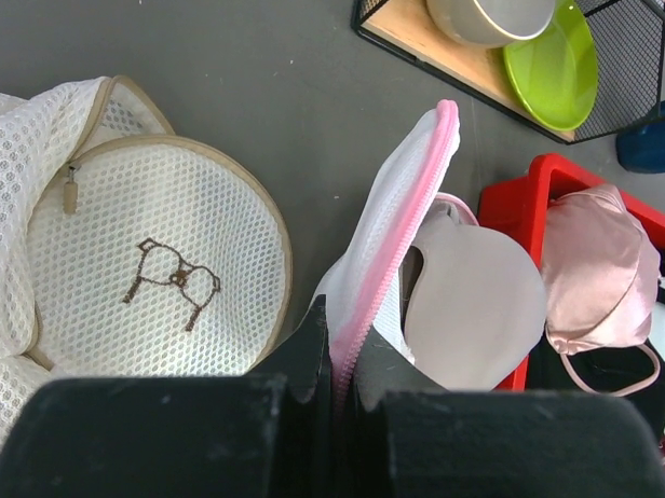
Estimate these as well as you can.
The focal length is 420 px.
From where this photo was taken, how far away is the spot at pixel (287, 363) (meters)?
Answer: I'd estimate 0.086 m.
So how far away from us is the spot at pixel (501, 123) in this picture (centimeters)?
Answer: That's 43.1 cm.
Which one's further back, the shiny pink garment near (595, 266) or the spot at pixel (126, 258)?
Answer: the shiny pink garment near (595, 266)
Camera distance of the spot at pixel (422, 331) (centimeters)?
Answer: 24.7 cm from the camera.
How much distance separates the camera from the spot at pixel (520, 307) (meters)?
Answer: It's 0.251 m away.
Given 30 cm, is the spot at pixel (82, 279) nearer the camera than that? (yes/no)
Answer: Yes.
